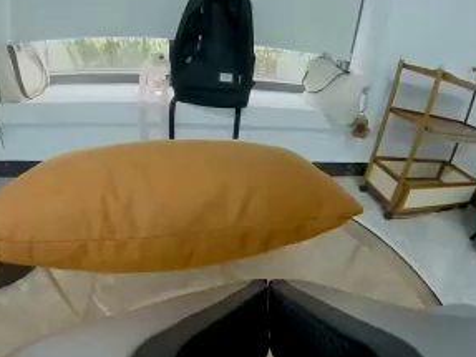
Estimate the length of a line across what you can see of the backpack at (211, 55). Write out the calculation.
Actual span ≈ 32.2 cm
Endpoints: (169, 54), (254, 56)
Span in the image = sqrt((254 - 169)^2 + (56 - 54)^2) = 85 px
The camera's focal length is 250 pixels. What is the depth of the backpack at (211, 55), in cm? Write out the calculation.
Depth = focal length * actual span / span in the image = 250 * 32.2 / 85 = 94.7 cm
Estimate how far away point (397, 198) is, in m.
1.01
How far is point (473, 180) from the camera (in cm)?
115.1
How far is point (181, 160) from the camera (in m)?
0.23
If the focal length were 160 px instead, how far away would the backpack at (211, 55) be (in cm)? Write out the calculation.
Depth = focal length * actual span / span in the image = 160 * 32.2 / 85 = 60.6 cm
